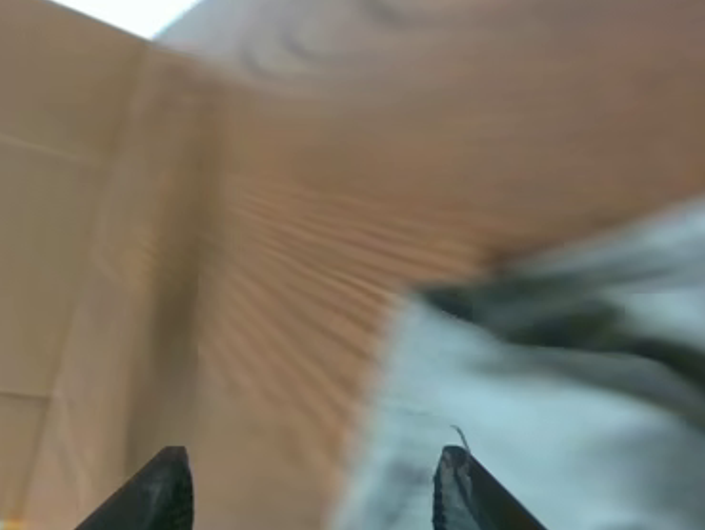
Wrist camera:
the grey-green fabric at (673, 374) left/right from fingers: Right by 9.2 centimeters
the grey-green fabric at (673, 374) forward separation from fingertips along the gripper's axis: 6.1 centimeters
